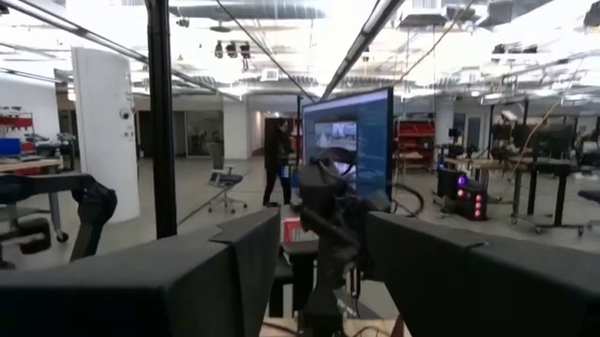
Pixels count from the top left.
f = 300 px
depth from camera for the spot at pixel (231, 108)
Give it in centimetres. The spot at pixel (231, 108) sits 534.8 centimetres from the camera.
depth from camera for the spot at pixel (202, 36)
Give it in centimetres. The spot at pixel (202, 36) sits 473.8 centimetres from the camera.
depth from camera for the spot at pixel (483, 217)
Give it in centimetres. The spot at pixel (483, 217) sits 469.0 centimetres from the camera.
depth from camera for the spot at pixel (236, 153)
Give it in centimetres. The spot at pixel (236, 153) sits 547.8 centimetres from the camera.
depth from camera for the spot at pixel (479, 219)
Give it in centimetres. The spot at pixel (479, 219) sits 468.2 centimetres from the camera.
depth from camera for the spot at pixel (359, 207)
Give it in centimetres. The spot at pixel (359, 207) sits 46.0 centimetres from the camera.
